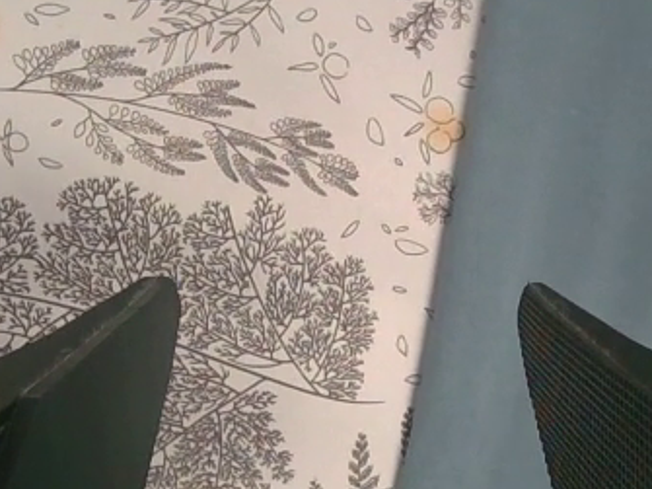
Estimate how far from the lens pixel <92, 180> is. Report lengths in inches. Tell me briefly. The camera sees pixel <92, 180> at a depth of 8.9 in.
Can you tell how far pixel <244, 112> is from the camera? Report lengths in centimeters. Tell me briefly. Measured from the camera, pixel <244, 112> is 23.3 cm away.
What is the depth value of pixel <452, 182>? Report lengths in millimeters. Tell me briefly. Pixel <452, 182> is at a depth of 248 mm.
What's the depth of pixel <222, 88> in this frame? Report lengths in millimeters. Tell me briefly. The camera sees pixel <222, 88> at a depth of 231 mm.
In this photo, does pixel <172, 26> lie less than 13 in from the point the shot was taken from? Yes.
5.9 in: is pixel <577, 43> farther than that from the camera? Yes.
